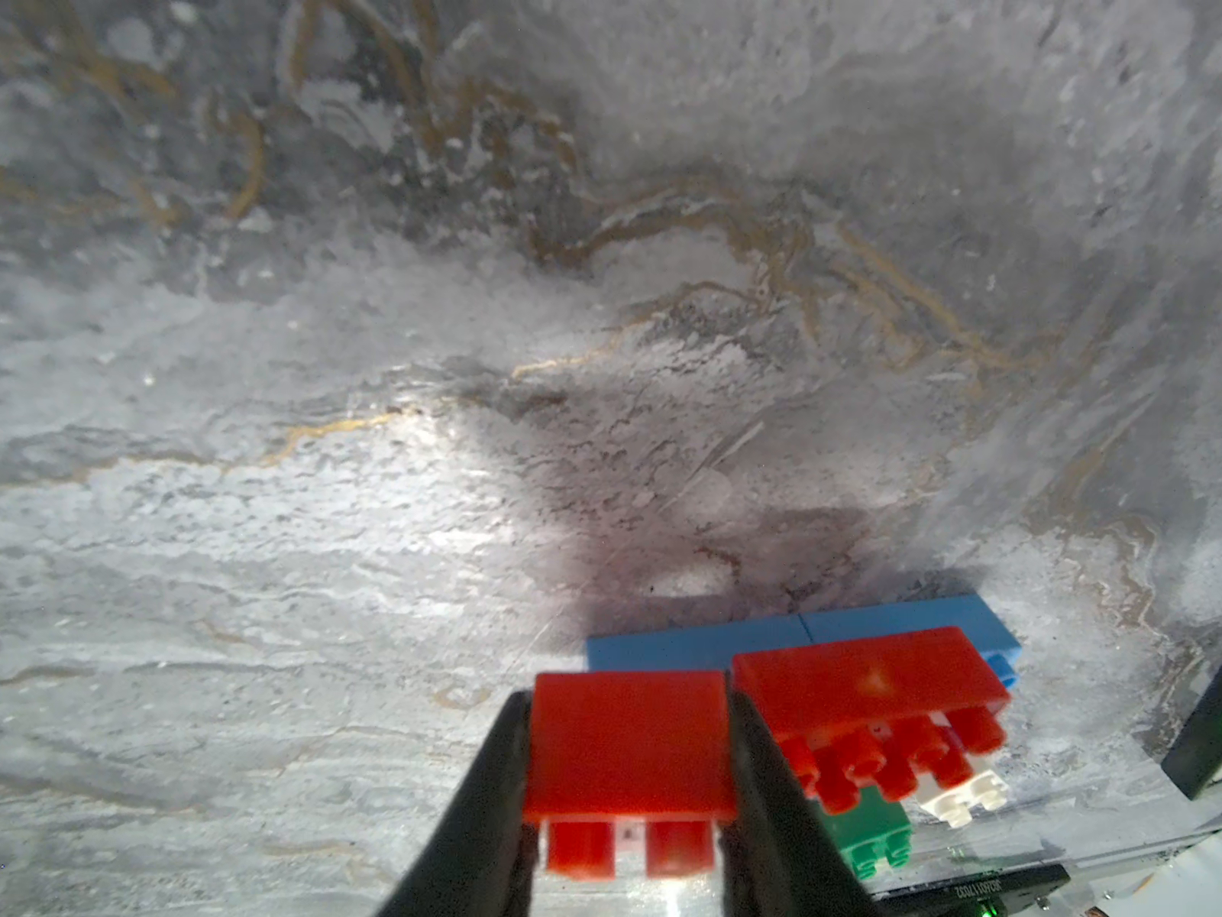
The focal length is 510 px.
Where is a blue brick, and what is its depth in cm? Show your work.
Pixel: (687, 647)
Endpoints: (587, 662), (808, 637)
Size in the image = √((808 - 587)² + (662 - 637)²) = 222 px
Actual size ≈ 6.1 cm
Distance = focal length · actual size / size in the image = 510 · 6.1 / 222 = 14.0 cm
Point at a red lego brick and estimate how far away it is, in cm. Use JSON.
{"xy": [876, 708], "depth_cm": 12.3}
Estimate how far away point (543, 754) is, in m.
0.083
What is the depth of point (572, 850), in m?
0.080
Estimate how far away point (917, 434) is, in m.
0.121
